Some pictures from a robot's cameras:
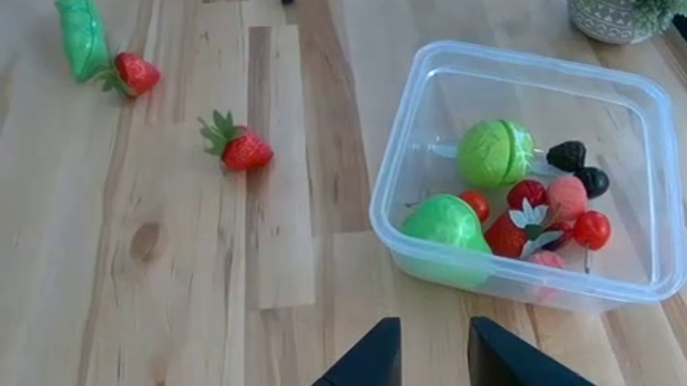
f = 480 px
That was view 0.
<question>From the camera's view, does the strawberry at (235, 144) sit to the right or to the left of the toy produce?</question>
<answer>left</answer>
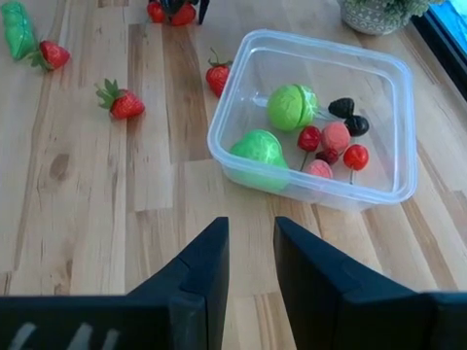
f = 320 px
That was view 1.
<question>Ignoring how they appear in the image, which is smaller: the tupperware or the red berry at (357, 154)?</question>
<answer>red berry</answer>
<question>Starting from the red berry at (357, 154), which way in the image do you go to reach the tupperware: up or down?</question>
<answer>up</answer>
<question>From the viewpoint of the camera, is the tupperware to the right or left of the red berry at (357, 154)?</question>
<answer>left</answer>
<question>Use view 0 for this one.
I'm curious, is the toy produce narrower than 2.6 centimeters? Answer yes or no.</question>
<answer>no</answer>
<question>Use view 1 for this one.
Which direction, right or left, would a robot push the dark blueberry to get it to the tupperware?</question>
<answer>left</answer>
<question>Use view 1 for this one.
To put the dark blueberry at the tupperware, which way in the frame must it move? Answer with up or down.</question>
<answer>up</answer>
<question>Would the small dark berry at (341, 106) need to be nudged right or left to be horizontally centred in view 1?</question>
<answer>left</answer>
